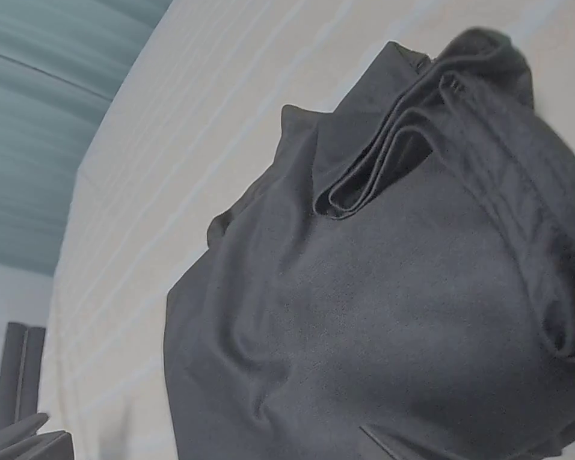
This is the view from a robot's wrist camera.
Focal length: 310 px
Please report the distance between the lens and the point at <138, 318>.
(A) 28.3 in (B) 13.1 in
(B)
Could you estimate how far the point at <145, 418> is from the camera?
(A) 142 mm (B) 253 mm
(B)
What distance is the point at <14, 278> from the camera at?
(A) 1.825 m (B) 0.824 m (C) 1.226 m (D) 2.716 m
(A)
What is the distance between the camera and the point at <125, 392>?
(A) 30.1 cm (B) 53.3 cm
(A)
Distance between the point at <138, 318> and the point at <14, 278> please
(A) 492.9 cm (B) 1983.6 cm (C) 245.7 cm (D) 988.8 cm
(C)
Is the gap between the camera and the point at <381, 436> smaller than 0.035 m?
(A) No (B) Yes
(A)
